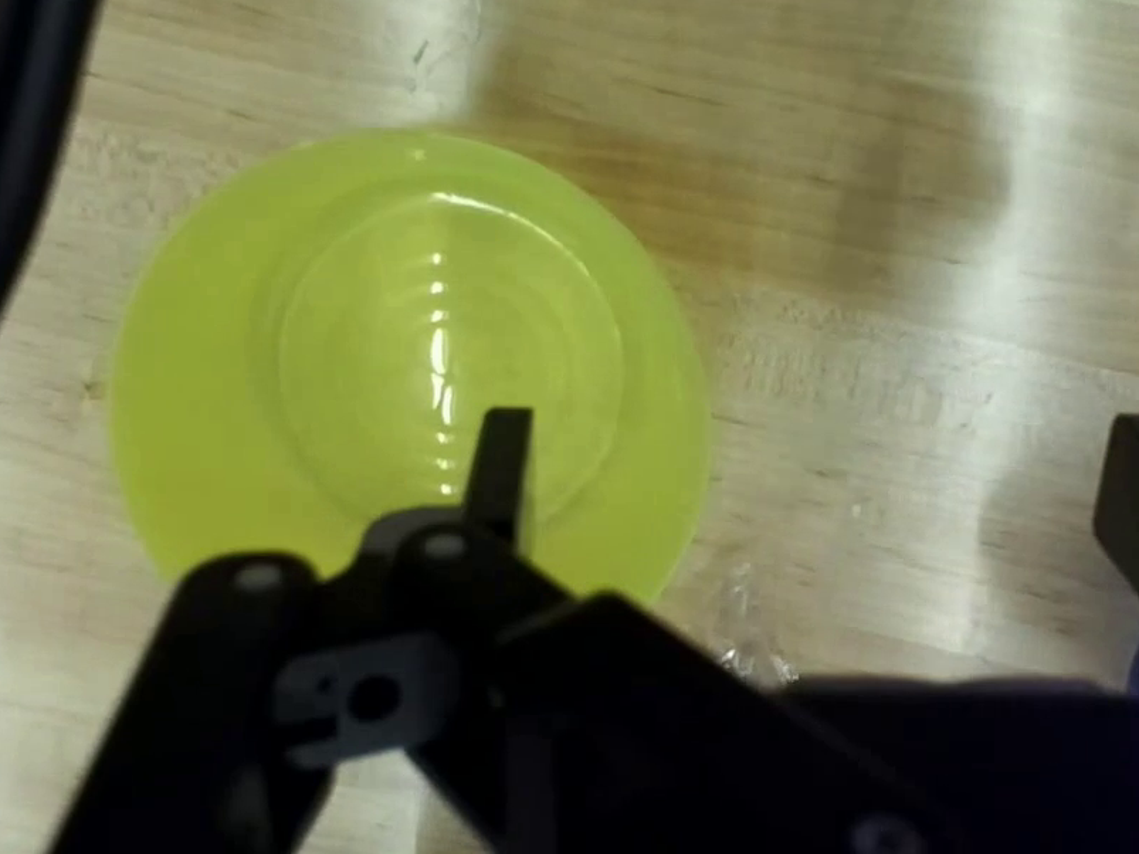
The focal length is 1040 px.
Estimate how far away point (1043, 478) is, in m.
0.251
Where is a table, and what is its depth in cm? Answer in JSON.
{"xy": [858, 372], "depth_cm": 24.6}
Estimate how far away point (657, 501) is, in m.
0.234
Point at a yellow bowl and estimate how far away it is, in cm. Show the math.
Pixel: (403, 314)
Edges: (113, 349), (702, 375)
Size in the image = √((702 − 113)² + (375 − 349)²) = 590 px
Physical size ≈ 12.5 cm
Depth = focal length × physical size ÷ size in the image = 1040 × 12.5 ÷ 590 = 22.0 cm
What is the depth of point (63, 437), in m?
0.254
